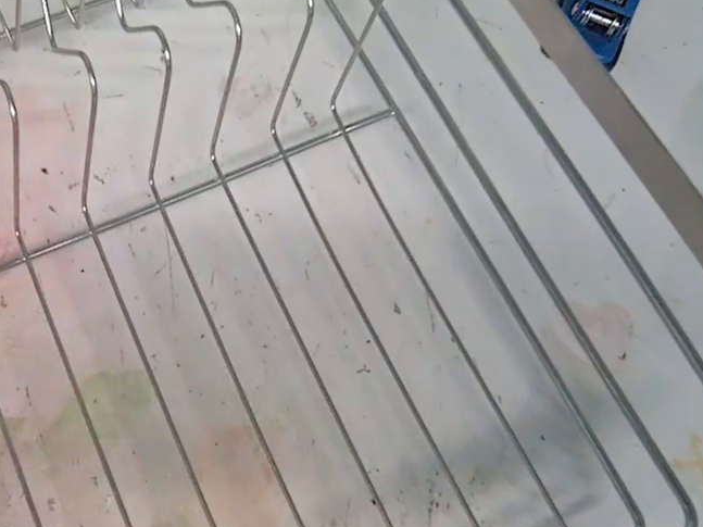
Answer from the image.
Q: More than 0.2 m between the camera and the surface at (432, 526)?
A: yes
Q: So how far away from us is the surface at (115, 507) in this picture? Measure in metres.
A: 0.278
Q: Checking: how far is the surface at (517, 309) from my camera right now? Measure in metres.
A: 0.355
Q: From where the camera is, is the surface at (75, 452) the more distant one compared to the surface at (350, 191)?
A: no
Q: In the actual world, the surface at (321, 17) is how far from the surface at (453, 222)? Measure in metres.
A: 0.126
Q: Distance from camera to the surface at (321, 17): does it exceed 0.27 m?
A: yes
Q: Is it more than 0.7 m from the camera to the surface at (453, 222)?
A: no
